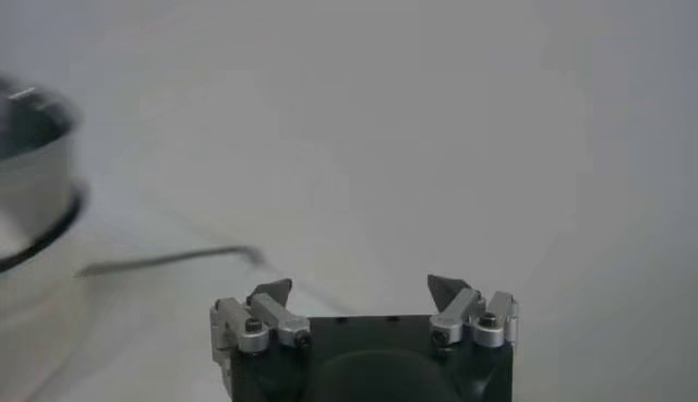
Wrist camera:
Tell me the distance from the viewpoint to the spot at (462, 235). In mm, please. 397 mm
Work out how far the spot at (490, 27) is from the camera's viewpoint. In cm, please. 33.4 cm
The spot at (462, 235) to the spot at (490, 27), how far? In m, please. 0.208 m
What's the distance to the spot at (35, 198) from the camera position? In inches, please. 10.1 in
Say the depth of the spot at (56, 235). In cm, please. 28.5 cm
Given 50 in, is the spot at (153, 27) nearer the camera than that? yes
